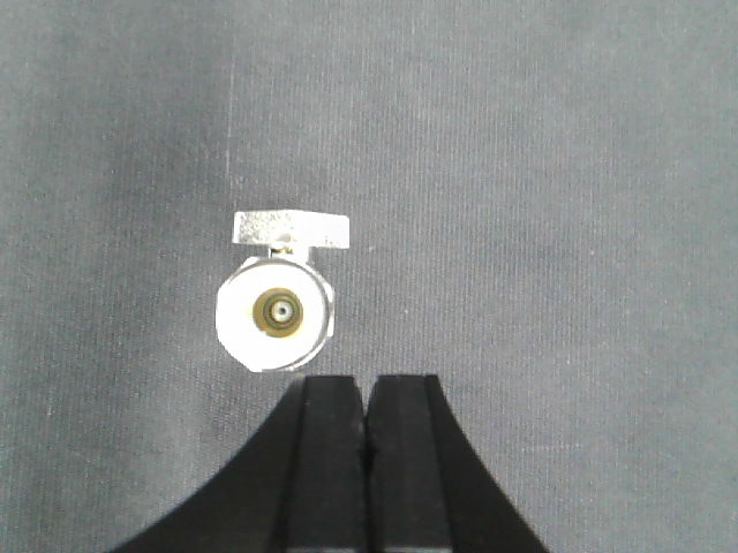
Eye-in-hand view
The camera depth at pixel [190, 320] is 10.9 inches.
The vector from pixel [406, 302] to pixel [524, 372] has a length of 2.6 inches.
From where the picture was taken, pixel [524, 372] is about 11.1 inches away.
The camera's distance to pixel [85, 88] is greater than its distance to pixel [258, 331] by 2.9 inches.
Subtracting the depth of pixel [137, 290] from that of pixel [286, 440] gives -7.5 inches.
